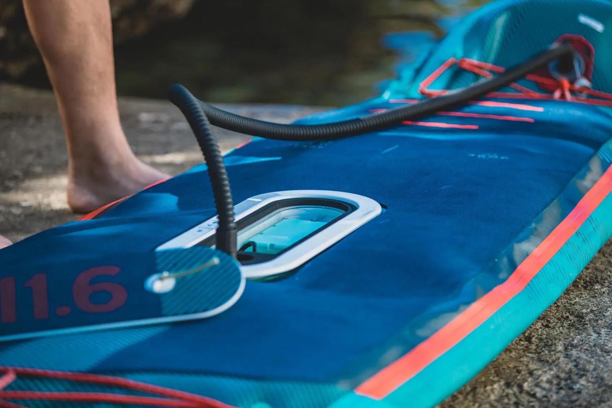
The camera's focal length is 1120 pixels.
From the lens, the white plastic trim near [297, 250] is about 1.42 m away.
